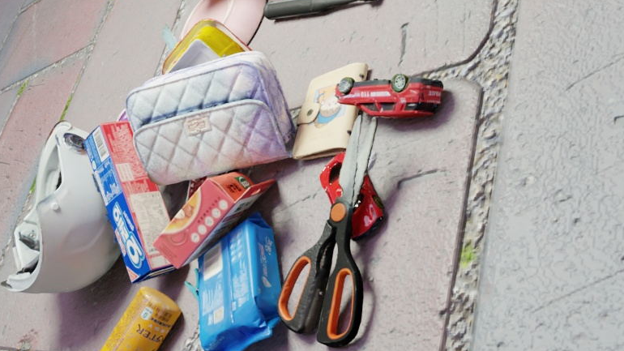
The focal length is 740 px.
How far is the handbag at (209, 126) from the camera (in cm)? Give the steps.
Edges: (133, 140), (286, 100)
Real span ≈ 19.2 cm
Span in pixels = √((286 − 133)² + (140 − 100)²) = 158 px
Distance = focal length × real span / span in pixels = 740 × 19.2 / 158 = 89.9 cm
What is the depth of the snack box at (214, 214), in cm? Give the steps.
Edges: (246, 174), (167, 260)
Real span ≈ 13.4 cm
Span in pixels = √((246 − 167)² + (260 − 174)²) = 117 px
Distance = focal length × real span / span in pixels = 740 × 13.4 / 117 = 84.8 cm
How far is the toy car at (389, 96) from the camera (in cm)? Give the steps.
Edges: (335, 95), (443, 91)
Real span ≈ 11.4 cm
Span in pixels = √((443 − 335)² + (95 − 91)²) = 108 px
Distance = focal length × real span / span in pixels = 740 × 11.4 / 108 = 78.1 cm
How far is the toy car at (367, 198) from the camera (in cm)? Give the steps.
Edges: (331, 158), (375, 229)
Real span ≈ 8.5 cm
Span in pixels = √((375 − 331)² + (229 − 158)²) = 84 px
Distance = focal length × real span / span in pixels = 740 × 8.5 / 84 = 74.9 cm
